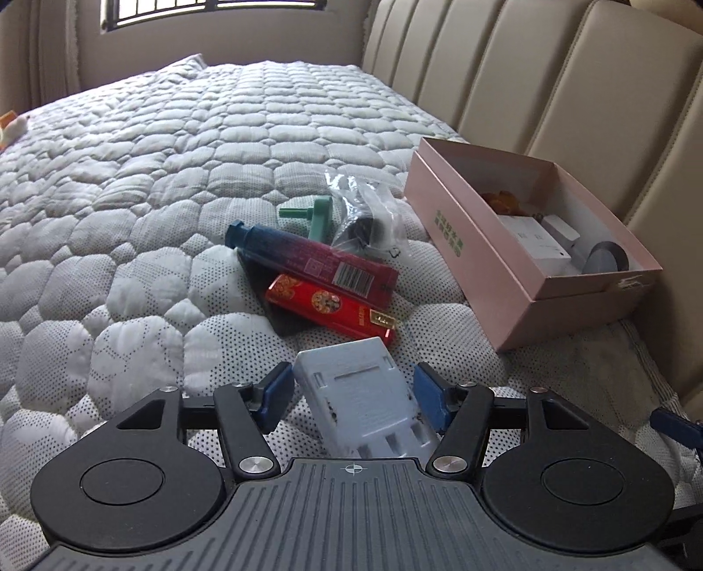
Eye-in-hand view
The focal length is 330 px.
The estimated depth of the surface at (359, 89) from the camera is 69.3 centimetres.
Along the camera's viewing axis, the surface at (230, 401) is 8.6 centimetres out.
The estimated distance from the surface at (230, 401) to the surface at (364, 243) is 15.3 centimetres.
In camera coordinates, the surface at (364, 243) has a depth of 21.9 centimetres.
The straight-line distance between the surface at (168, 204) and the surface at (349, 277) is 20.1 centimetres.
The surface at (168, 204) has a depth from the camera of 27.5 centimetres.
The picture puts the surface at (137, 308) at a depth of 18.6 centimetres.
